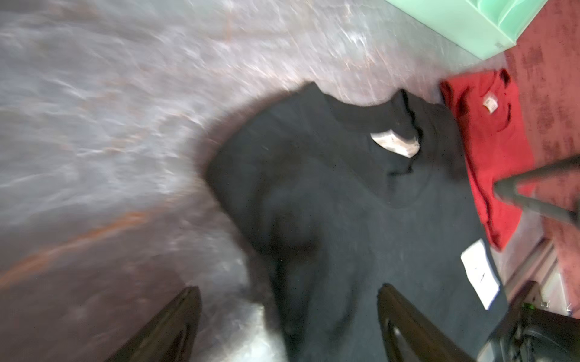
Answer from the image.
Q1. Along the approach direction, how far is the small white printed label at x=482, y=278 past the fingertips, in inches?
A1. 3.9

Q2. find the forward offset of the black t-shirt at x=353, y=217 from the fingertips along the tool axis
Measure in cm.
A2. 5.6

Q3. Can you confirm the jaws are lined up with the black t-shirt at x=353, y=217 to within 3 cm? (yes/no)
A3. No

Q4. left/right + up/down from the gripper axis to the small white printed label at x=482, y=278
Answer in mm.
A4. right: 226 / down: 114

